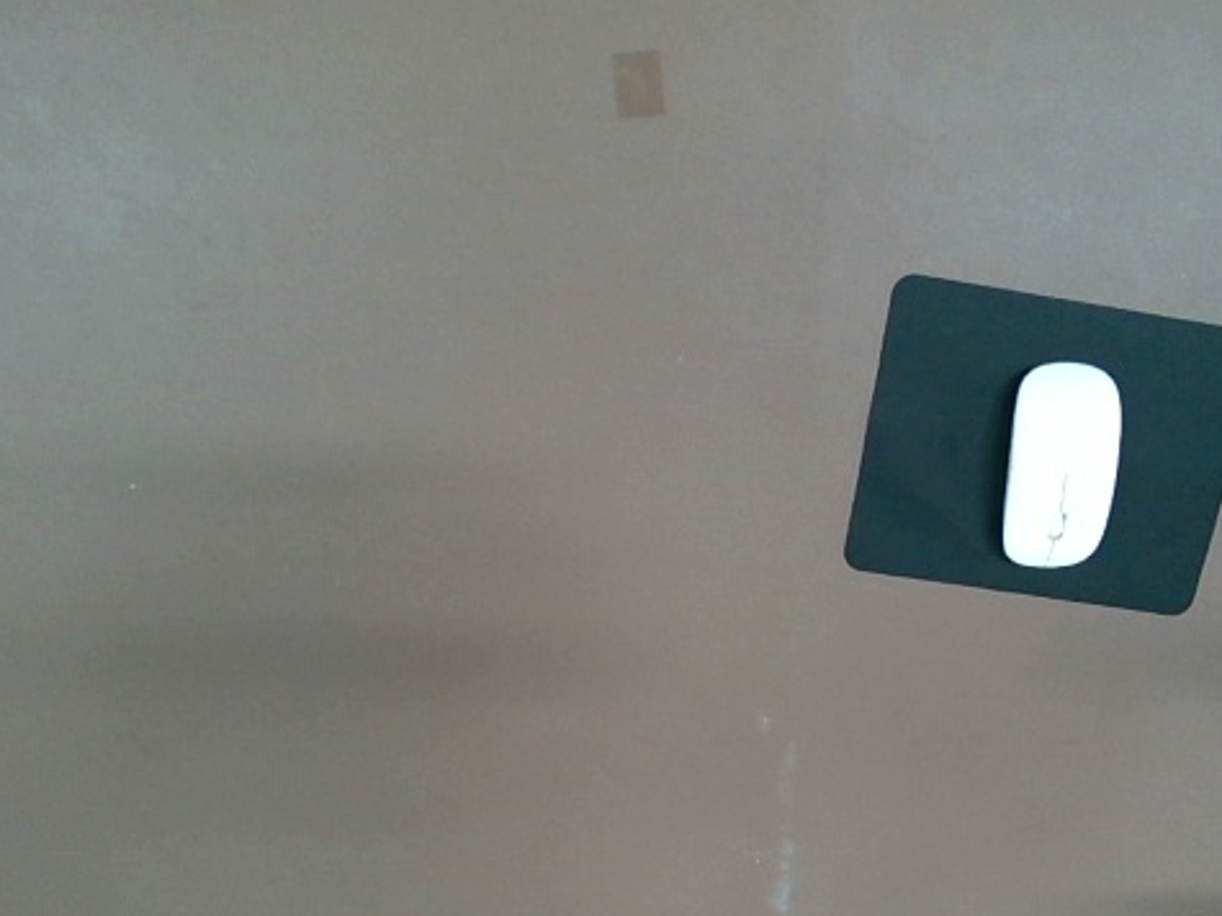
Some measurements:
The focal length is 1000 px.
Input: If you measured the white mouse at pixel 1066,418 with a tape, what would you get along its longest side?
Output: Approximately 11.0 centimeters
Input: How wide must the gripper open to fit around the white mouse at pixel 1066,418?
Output: Approximately 5.7 centimeters
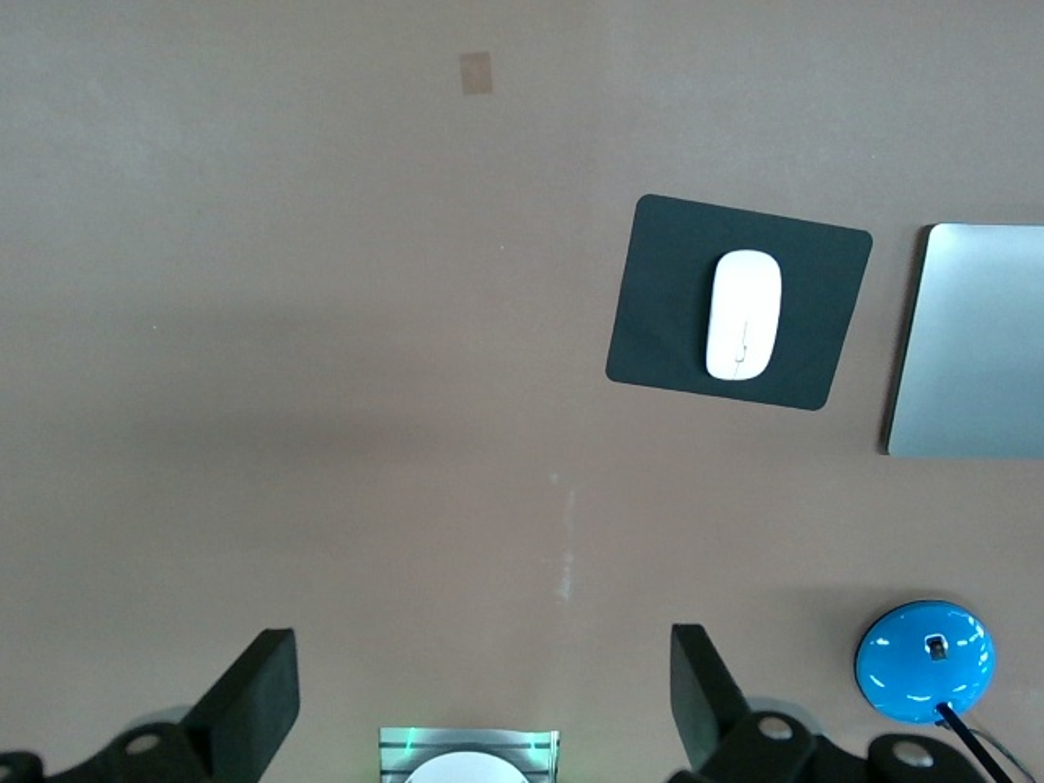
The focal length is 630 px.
Input: If you measured the mouse at pixel 747,281 with a tape, what would you get along its longest side?
Output: Approximately 11.3 centimeters
Input: How wide must the gripper open to fit around the mouse at pixel 747,281?
Output: Approximately 5.8 centimeters
